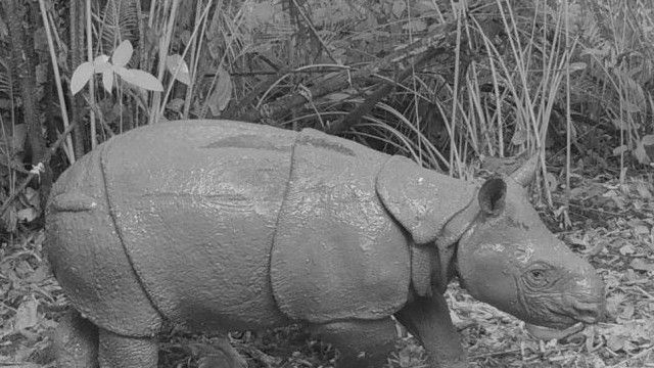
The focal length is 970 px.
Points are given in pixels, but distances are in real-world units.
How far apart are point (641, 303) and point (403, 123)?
6.30 feet

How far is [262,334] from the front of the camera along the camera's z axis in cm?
420

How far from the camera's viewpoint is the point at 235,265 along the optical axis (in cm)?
314

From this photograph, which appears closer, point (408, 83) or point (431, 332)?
point (431, 332)

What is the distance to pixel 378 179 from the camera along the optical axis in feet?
10.5

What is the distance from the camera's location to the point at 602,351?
156 inches

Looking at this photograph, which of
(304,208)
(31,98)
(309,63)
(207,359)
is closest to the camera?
(304,208)

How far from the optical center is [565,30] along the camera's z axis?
5.16 meters

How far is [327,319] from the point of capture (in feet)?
10.5

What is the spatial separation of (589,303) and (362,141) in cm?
282

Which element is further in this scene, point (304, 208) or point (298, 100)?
point (298, 100)

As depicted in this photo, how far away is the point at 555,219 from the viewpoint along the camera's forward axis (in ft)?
16.9

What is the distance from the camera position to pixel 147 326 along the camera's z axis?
10.5 ft

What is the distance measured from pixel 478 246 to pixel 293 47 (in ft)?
8.40

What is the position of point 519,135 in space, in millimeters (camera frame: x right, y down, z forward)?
(1026, -258, 5168)

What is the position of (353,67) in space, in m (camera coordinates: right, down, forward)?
(0.14, -0.61, 5.10)

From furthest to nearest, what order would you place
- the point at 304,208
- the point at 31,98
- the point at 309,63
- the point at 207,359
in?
the point at 309,63 → the point at 31,98 → the point at 207,359 → the point at 304,208

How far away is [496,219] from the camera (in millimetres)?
3150

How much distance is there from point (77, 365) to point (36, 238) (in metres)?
1.69

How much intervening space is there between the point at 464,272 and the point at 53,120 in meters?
2.59

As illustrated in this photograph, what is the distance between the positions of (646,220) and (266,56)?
7.60 feet

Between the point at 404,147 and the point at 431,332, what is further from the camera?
the point at 404,147

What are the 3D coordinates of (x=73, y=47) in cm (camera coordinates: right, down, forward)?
(-117, -63, 446)
